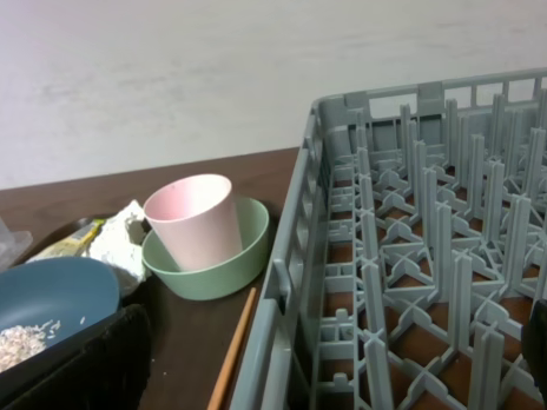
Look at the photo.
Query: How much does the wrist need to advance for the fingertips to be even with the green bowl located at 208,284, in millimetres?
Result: 186 mm
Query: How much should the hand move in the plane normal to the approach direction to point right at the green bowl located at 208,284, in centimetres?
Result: 10.4 cm to the left, 12.7 cm down
